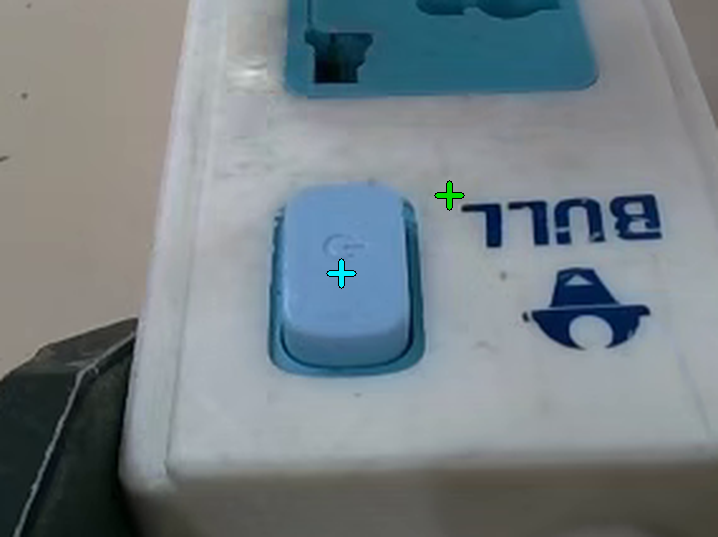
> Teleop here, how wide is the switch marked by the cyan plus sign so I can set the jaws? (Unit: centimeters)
I'd estimate 1.2 centimeters.
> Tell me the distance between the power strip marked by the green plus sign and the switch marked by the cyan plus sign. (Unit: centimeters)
About 1.4 centimeters.
